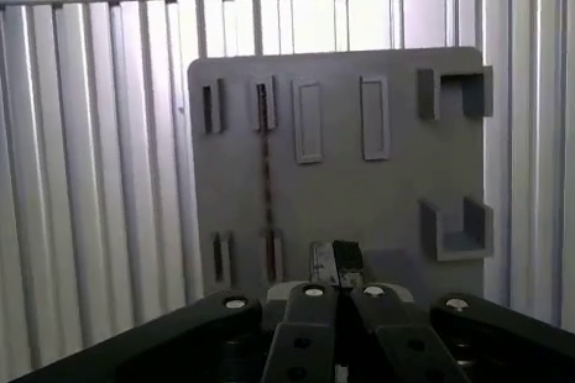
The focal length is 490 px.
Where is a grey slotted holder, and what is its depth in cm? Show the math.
Pixel: (375, 136)
Opposite edges: (196, 183), (482, 170)
Size in pixels = √((482 − 196)² + (183 − 170)²) = 286 px
Actual size ≈ 20.5 cm
Depth = focal length × actual size / size in pixels = 490 × 20.5 / 286 = 35.1 cm
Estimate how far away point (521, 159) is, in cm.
35.6
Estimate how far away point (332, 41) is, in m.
0.345
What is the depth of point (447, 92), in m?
0.343
